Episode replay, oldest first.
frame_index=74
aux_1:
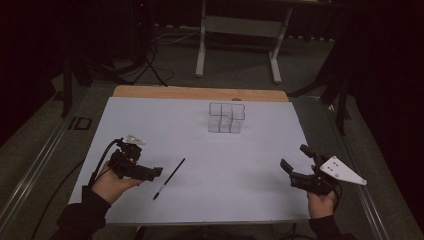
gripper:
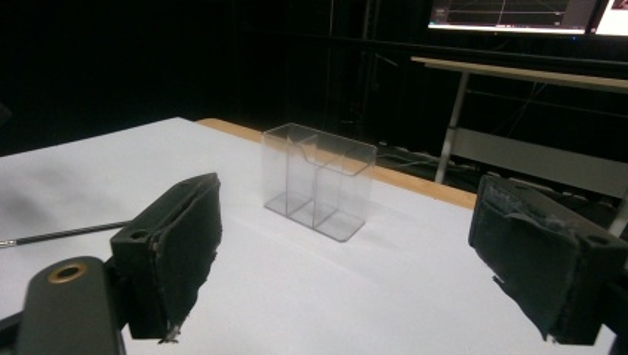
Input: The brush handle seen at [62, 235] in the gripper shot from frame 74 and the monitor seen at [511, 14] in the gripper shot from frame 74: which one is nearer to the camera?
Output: The brush handle
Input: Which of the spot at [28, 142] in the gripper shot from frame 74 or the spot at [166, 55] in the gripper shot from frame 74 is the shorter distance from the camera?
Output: The spot at [28, 142] in the gripper shot from frame 74
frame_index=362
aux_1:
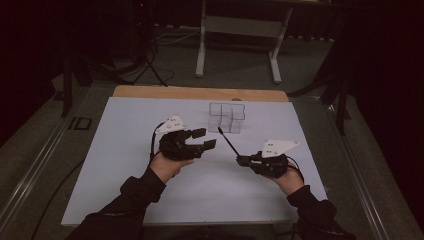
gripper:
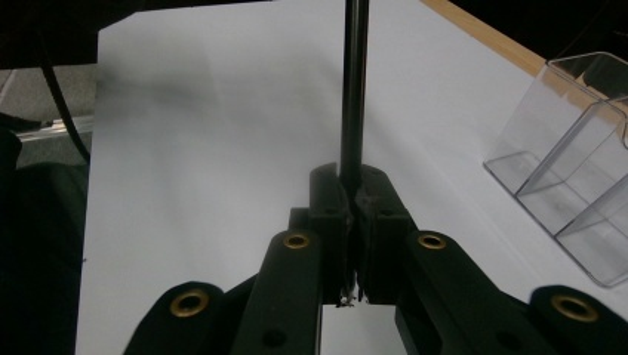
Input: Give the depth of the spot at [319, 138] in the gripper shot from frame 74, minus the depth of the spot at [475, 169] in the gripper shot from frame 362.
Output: 0.112 metres
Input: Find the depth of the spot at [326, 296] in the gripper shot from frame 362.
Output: 0.081 metres
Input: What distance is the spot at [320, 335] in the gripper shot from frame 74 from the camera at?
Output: 0.259 metres
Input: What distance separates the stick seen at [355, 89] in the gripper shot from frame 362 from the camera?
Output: 0.092 metres
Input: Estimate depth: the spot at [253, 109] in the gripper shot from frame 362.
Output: 0.333 metres
